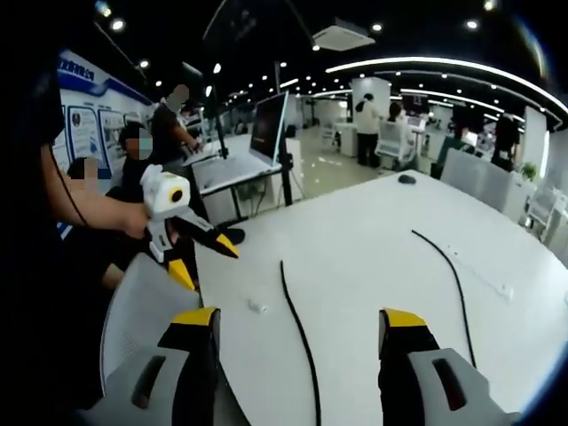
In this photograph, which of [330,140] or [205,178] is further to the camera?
[330,140]

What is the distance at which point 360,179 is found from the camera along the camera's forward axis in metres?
2.877

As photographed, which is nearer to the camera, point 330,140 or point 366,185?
point 366,185

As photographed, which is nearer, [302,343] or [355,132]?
[302,343]

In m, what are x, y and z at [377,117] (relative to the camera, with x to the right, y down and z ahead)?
(1.541, -1.881, 2.786)

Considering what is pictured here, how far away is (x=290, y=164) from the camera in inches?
28.16

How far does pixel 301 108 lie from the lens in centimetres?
523.1

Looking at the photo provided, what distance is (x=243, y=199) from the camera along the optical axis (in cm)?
234.5

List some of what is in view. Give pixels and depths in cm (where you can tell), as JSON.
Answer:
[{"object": "gland", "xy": [256, 307], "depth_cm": 33.1}, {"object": "cable", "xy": [297, 319]}]

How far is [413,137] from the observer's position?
2.294 metres

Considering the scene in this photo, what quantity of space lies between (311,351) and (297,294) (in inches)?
4.88

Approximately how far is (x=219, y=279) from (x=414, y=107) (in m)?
3.822

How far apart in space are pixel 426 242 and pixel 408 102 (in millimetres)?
3504

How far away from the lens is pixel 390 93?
4307 millimetres

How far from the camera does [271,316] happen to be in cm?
31.4

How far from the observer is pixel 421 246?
42.4cm

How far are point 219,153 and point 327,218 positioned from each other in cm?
117.9

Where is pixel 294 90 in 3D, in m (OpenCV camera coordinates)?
(0.049, -4.252, 5.024)
